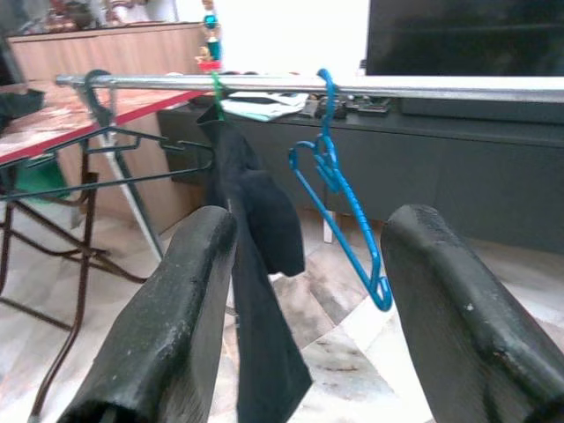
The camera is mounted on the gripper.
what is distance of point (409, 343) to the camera 87mm
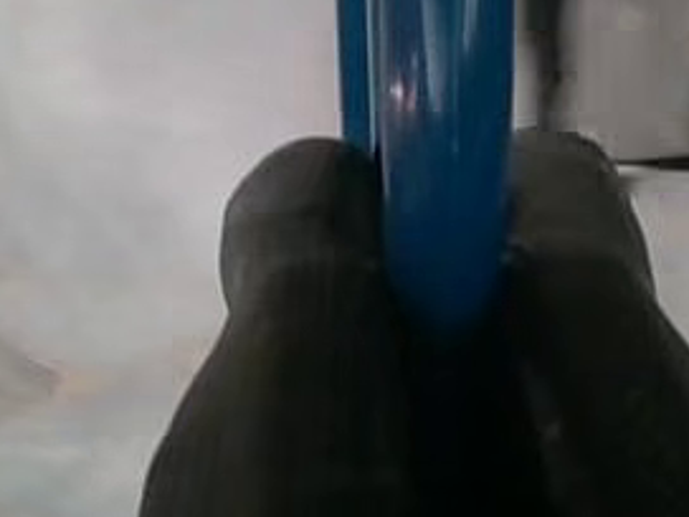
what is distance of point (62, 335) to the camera 684mm
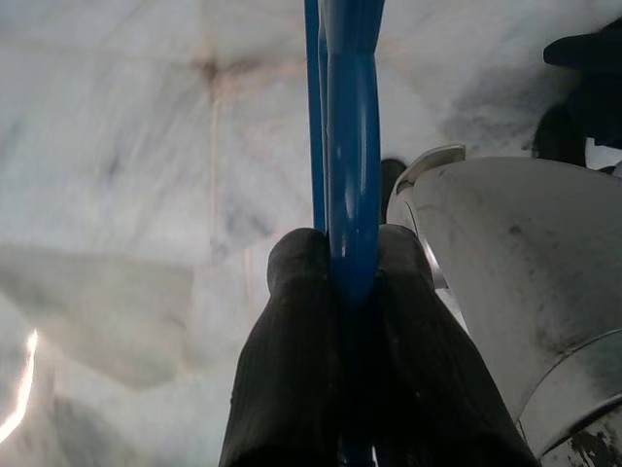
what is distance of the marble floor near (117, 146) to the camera 583mm
